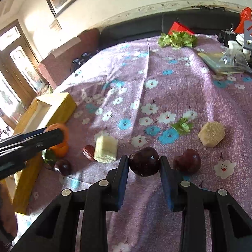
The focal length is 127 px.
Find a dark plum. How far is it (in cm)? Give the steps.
Pixel: (144, 164)
Endpoints: (131, 169), (158, 156)
Span in the image = √((158 - 131)² + (169 - 156)²) = 30 px
Real span ≈ 2.7 cm
Depth = focal length · real span / span in the image = 127 · 2.7 / 30 = 11.4 cm
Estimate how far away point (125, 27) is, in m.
1.075
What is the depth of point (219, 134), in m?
0.125
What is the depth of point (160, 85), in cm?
22.2
